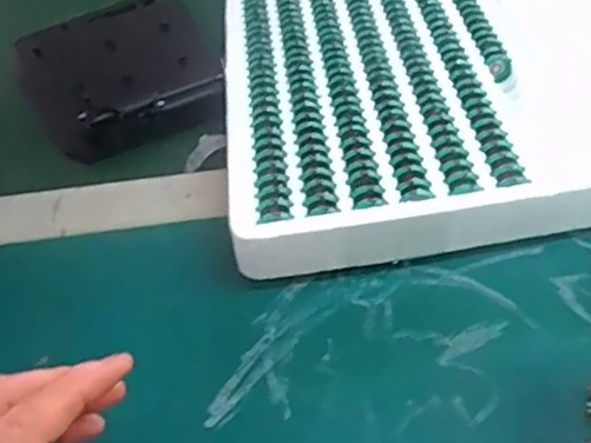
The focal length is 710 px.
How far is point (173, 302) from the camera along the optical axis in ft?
1.255

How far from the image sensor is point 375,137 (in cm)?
40.5

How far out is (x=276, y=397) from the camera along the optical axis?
341mm

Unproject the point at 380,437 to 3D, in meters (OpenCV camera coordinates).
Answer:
(0.037, 0.094, 0.320)

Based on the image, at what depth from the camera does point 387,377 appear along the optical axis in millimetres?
337

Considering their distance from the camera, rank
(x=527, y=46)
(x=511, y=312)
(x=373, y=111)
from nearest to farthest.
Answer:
(x=511, y=312) → (x=373, y=111) → (x=527, y=46)

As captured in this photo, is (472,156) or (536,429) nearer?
(536,429)

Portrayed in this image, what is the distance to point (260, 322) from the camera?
1.200ft

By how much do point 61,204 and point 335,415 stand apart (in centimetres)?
21.8

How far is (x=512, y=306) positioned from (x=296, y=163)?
138mm

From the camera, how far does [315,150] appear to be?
40.2cm

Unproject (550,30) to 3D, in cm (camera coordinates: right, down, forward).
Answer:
(18.0, -13.5, 48.2)

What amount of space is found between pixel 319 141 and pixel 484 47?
5.42 inches

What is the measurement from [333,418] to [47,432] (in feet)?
0.418

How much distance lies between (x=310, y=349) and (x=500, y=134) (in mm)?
158

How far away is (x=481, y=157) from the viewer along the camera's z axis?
0.382 m

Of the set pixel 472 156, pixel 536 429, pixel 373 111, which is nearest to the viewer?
pixel 536 429

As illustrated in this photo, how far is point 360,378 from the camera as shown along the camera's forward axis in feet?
1.111

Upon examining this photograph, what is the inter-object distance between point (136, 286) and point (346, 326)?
117 millimetres

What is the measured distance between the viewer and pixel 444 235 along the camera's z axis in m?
0.356

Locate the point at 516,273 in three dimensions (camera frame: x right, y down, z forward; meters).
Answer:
(0.113, 0.027, 0.362)

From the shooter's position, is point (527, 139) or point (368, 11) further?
point (368, 11)

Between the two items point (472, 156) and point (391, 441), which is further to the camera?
point (472, 156)
